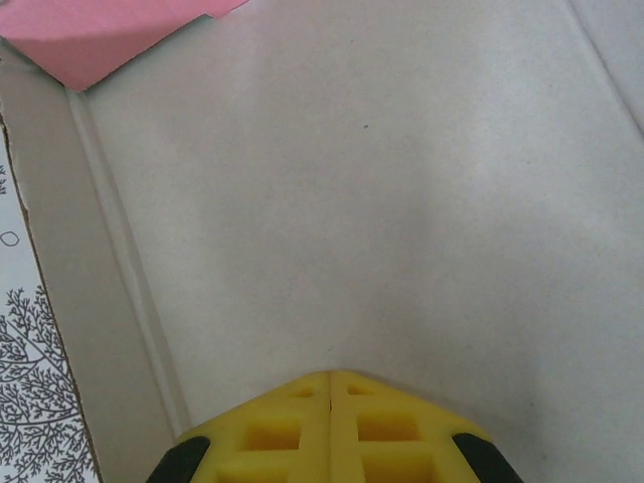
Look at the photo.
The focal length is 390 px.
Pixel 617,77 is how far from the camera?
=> 9.2 centimeters
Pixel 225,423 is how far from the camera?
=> 6.7 centimeters
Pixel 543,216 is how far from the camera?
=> 9.2 centimeters
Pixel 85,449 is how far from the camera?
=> 10.6 centimeters
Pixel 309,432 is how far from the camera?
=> 6.5 centimeters
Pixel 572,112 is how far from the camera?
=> 9.3 centimeters
